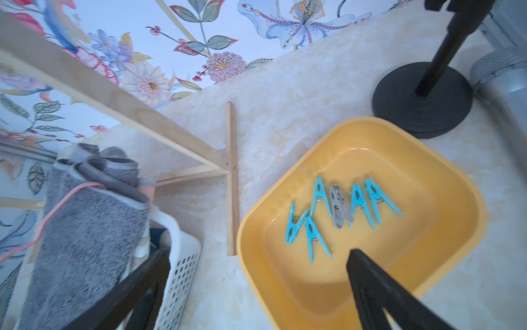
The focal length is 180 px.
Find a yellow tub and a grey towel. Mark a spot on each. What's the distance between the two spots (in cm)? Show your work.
Yellow tub: at (418, 244), depth ≈ 21.9 cm
Grey towel: at (94, 229), depth ≈ 22.2 cm
Gap in the image plane ≈ 38.9 cm
Depth gap = 22.2 - 21.9 = 0.3 cm
Distance = sqrt(gap in the image plane^2 + depth gap^2) = sqrt(38.9^2 + 0.3^2) = 38.9 cm
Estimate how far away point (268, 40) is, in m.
0.363
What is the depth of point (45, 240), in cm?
22.7
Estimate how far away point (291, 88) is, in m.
0.365
